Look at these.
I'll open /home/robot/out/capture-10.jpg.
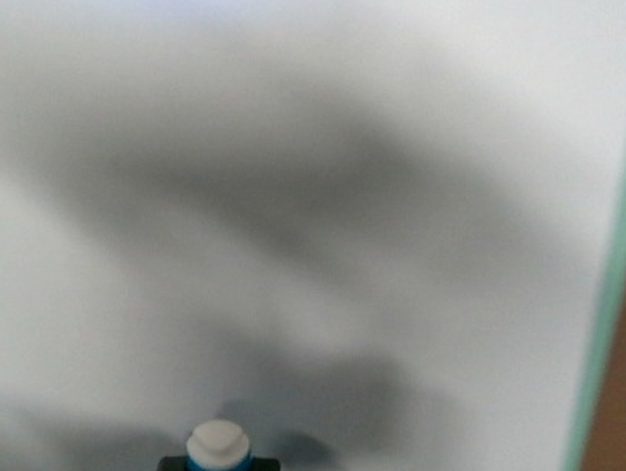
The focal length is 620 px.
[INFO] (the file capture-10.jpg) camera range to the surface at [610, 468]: 18.0 cm
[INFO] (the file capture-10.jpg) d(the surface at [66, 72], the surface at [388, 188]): 8.5 cm
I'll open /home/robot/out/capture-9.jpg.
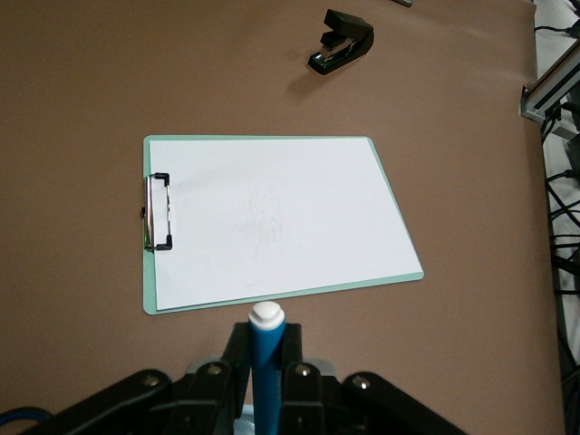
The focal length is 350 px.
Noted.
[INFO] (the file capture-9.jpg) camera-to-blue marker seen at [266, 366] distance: 14.6 cm
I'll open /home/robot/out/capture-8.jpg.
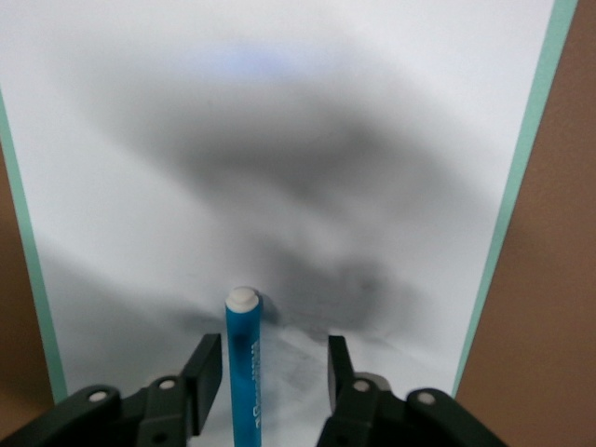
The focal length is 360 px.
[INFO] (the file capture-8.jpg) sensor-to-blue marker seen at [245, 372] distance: 17.4 cm
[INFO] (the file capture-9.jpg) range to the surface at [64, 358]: 29.2 cm
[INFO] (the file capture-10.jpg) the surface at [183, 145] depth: 15.5 cm
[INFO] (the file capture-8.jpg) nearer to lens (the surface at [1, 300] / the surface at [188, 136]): the surface at [188, 136]
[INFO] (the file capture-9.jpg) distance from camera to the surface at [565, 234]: 50.9 cm
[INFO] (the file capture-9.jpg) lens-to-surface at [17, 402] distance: 27.1 cm
